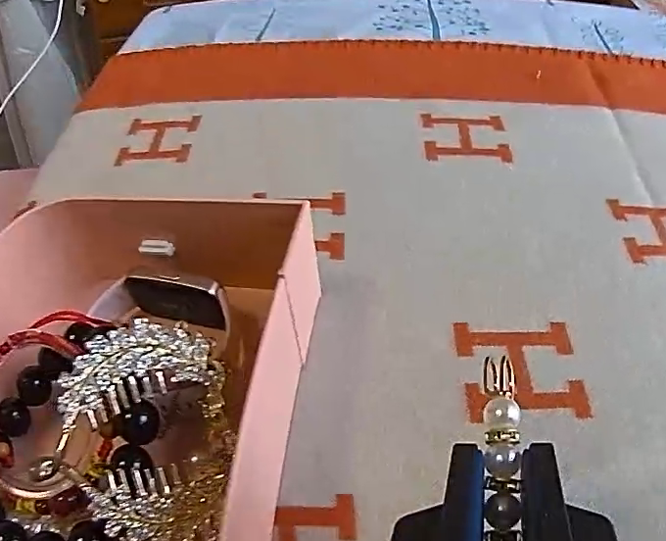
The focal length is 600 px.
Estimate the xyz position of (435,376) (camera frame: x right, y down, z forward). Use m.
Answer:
(0.037, 0.039, 0.216)

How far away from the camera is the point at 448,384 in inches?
8.40

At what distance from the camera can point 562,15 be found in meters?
0.433

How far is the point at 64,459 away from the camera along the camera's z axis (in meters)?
0.173

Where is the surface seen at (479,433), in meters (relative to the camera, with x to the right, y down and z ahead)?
(0.050, 0.057, 0.199)

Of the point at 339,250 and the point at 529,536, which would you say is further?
the point at 339,250

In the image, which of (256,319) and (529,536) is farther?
(256,319)

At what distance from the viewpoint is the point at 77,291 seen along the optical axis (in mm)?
249

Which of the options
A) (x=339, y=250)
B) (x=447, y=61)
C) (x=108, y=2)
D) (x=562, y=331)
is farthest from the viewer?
(x=108, y=2)

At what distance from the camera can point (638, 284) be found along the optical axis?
0.778 feet

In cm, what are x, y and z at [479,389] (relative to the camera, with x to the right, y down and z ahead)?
(5.2, 4.3, 21.1)

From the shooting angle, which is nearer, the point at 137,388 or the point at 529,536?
the point at 529,536

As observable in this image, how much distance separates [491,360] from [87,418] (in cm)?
14.5

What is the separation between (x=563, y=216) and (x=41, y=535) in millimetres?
255

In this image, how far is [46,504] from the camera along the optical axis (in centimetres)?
17.9

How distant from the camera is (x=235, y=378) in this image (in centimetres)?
21.3

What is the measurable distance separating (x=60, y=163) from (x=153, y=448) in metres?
0.212

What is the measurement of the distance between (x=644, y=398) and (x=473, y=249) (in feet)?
0.321

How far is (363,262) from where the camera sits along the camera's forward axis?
25.7 centimetres

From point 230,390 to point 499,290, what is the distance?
4.54 inches

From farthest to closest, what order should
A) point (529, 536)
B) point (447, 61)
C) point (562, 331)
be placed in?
point (447, 61)
point (562, 331)
point (529, 536)

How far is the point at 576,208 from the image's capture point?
272 millimetres
